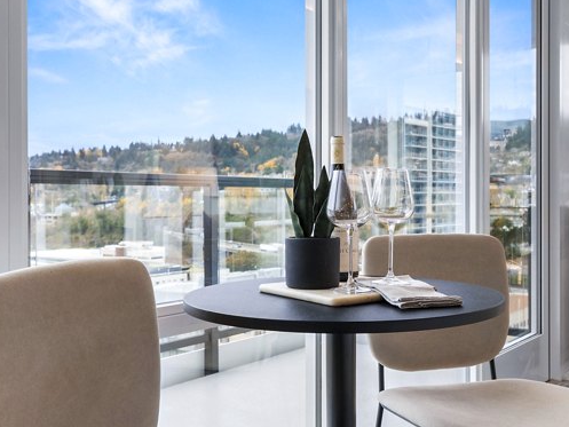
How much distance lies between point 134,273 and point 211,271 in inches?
25.8

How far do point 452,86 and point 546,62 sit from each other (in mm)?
922

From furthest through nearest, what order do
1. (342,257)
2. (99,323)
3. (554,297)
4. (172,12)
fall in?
(554,297) > (172,12) > (342,257) > (99,323)

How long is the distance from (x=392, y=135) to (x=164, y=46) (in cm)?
97

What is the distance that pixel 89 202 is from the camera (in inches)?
56.9

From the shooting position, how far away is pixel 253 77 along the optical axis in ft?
6.05

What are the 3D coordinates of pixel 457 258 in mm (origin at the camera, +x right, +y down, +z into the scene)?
(521, 134, 1781)

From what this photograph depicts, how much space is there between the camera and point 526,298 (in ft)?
10.1

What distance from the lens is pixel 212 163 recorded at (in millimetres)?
1725

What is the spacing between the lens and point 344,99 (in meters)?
1.99

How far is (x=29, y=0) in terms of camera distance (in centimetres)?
129

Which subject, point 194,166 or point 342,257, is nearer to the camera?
point 342,257

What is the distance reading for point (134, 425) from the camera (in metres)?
1.05

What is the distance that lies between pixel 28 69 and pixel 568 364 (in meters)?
3.12

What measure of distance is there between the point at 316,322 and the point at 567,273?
107 inches

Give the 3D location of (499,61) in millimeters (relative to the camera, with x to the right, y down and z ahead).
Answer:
(1039, -735, 2856)

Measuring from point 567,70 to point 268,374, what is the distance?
245 cm

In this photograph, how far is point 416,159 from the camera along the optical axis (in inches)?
93.5

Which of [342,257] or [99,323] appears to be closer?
[99,323]

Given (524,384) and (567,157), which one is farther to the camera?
(567,157)

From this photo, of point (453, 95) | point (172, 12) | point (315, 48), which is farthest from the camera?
point (453, 95)

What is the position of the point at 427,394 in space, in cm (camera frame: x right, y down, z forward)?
(38, 49, 159)

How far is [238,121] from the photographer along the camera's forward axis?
1.80 m
